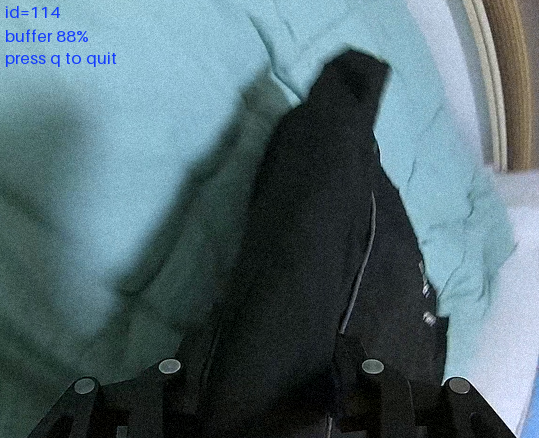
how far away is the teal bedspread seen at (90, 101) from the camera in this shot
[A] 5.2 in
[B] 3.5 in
[B]
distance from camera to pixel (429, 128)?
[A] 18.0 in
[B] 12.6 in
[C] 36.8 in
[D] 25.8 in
[D]
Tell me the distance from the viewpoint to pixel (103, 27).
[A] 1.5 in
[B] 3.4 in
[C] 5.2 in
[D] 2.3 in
[B]
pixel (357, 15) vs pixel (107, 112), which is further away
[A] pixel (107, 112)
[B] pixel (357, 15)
[B]
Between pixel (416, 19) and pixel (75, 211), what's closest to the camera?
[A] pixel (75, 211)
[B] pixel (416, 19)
[A]
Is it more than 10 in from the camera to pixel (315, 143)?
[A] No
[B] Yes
[A]
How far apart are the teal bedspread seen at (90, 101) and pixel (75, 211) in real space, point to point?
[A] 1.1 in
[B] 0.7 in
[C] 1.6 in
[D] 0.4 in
[C]
